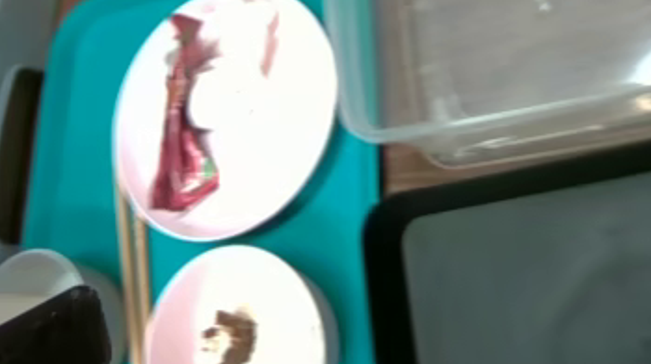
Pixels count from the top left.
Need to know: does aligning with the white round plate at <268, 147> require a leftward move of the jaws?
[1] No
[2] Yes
2
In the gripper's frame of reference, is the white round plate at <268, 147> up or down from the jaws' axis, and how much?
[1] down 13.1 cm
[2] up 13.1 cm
1
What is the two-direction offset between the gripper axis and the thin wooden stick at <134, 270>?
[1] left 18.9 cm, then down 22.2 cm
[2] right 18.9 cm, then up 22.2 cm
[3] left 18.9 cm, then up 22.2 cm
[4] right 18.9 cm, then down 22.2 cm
1
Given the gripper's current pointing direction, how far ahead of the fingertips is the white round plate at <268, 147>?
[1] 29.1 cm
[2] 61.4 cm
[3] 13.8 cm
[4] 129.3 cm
1
